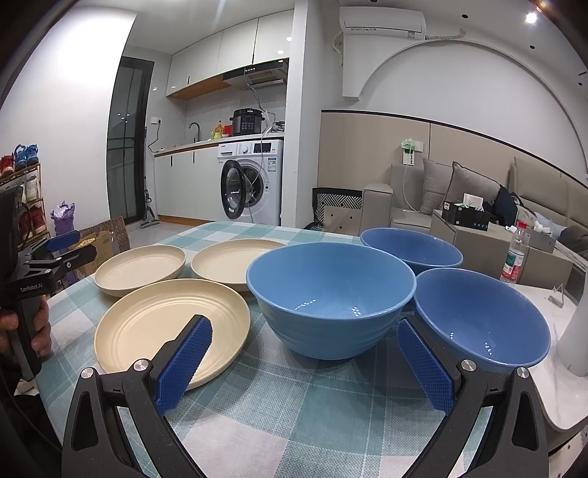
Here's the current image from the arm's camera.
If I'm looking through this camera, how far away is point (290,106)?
1.45 m
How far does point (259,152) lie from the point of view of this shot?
1.62 m
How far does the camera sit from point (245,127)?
1.69 m
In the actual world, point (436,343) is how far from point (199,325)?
0.11 m
